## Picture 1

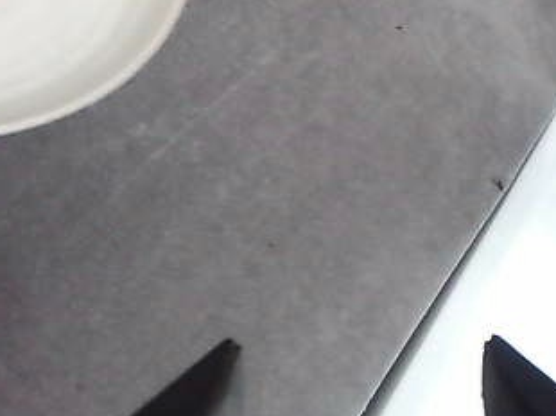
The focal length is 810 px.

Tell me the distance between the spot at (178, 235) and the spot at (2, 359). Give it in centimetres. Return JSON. {"answer_cm": 8.3}
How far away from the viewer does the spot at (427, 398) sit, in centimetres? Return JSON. {"answer_cm": 38.0}
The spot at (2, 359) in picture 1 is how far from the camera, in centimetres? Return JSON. {"answer_cm": 30.7}
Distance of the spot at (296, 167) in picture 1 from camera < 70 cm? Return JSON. {"answer": true}
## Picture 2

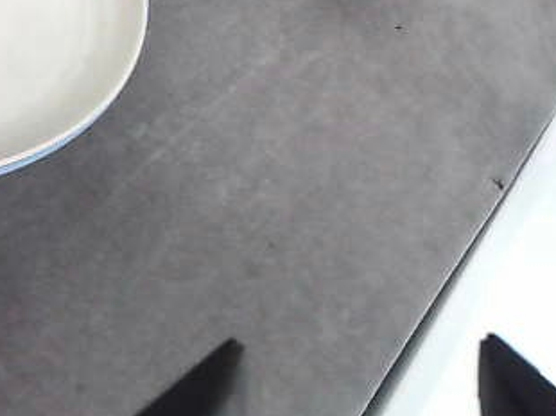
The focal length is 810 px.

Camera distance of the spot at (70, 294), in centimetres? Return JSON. {"answer_cm": 32.6}
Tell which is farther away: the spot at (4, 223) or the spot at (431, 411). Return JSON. {"answer": "spot at (431, 411)"}
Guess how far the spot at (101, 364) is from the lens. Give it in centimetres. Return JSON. {"answer_cm": 32.2}
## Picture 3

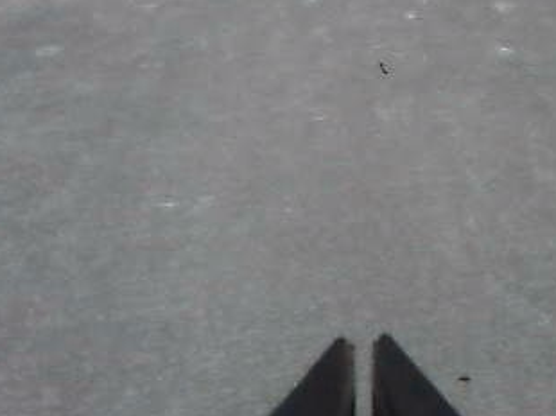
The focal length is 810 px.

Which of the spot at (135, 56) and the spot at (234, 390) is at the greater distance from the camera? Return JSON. {"answer": "spot at (135, 56)"}
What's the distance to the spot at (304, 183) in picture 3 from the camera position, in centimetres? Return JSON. {"answer_cm": 38.5}
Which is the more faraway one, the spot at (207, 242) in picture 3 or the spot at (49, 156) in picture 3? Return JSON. {"answer": "spot at (49, 156) in picture 3"}
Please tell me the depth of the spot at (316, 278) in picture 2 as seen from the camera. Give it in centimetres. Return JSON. {"answer_cm": 37.6}
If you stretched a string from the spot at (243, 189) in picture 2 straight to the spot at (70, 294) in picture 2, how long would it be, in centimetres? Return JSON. {"answer_cm": 9.0}
